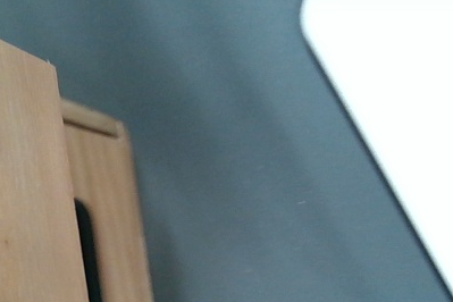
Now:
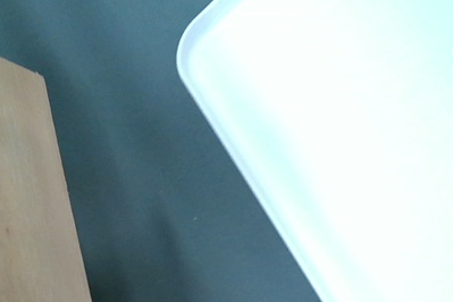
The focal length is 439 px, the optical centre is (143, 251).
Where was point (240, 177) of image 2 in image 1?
[366, 160]
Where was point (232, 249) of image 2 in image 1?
[346, 242]
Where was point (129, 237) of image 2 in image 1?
[216, 219]
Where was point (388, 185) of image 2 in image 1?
out of view
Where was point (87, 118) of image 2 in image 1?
[176, 76]
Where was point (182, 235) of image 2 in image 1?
[283, 221]
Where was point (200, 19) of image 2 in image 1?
out of view
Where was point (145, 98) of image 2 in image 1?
[253, 57]
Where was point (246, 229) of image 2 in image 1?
[368, 222]
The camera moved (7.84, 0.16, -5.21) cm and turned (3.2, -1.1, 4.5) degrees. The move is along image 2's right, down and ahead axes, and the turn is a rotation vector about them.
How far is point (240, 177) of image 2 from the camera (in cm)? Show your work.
In image 1: (366, 160)
Lens distortion: small
Corrected for the turn = (366, 160) rotated by (-3.2, 1.1, -4.5) degrees = (367, 167)
Shift in x = 367 - 240 = 127 px
Pixels from centre = 367 - 143 = 224 px
Depth = (focal length * move right - pixels from centre * move ahead) / shift = (439 * 7.84 - 224 * (-5.21)) / 127 = (3441.76 - (-1167.04)) / 127 = 4608.8 / 127 = 36.3 cm
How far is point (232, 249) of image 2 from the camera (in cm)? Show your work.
In image 1: (346, 242)
Lens distortion: small
Corrected for the turn = (346, 242) rotated by (-3.2, 1.1, -4.5) degrees = (356, 250)
Shift in x = 356 - 232 = 124 px
Pixels from centre = 356 - 143 = 213 px
Depth = (focal length * move right - pixels from centre * move ahead) / shift = (439 * 7.84 - 213 * (-5.21)) / 124 = (3441.76 - (-1109.73)) / 124 = 4551.49 / 124 = 36.7 cm
